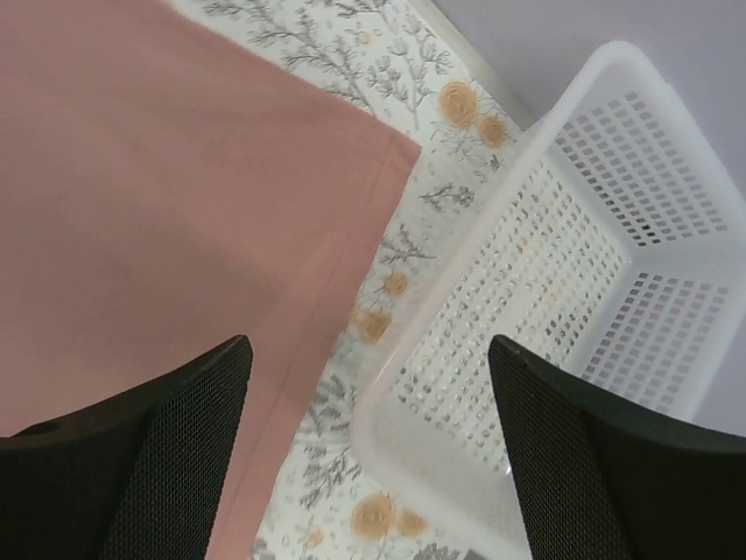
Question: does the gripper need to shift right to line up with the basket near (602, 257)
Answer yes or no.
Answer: Yes.

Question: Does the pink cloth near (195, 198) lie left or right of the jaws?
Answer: Left.

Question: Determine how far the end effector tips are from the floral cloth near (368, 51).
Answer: 28.5 centimeters.

